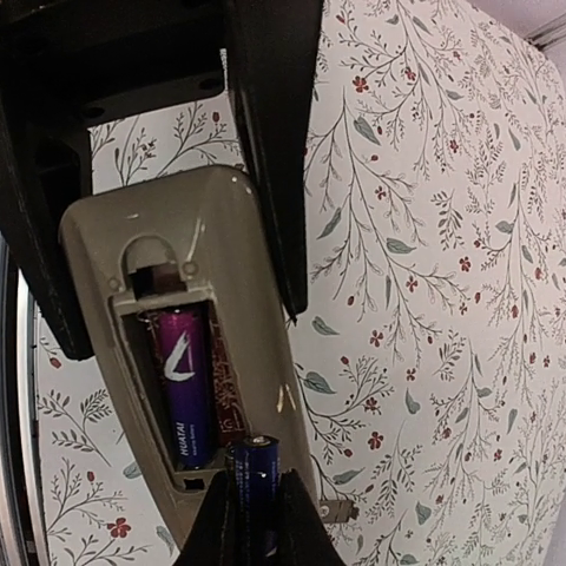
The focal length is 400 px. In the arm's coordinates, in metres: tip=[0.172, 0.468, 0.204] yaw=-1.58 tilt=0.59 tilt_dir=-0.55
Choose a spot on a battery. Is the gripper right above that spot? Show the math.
Battery: pixel (183, 342)
Going straight down, the gripper lands at: (257, 486)
Error right in the image ~ -0.017 m
Error up in the image ~ 0.039 m
Image right, in the arm's axes = (cos(yaw), sin(yaw)) = (cos(-1.58), sin(-1.58)) = (-0.009, -1.000)
Image up, in the arm's axes = (-sin(yaw), cos(yaw)) = (1.000, -0.009)
Move = error right * image right + error up * image up = -0.017 * (-0.009, -1.000) + 0.039 * (1.000, -0.009) = (0.039, 0.017) m
New position = tip + move = (0.172, 0.468) + (0.039, 0.017) = (0.211, 0.485) m
Distance to move = sqrt(0.039**2 + 0.017**2) = 0.043 m
Lined up (within 0.02 m)? 0.043 >= 0.02, so no
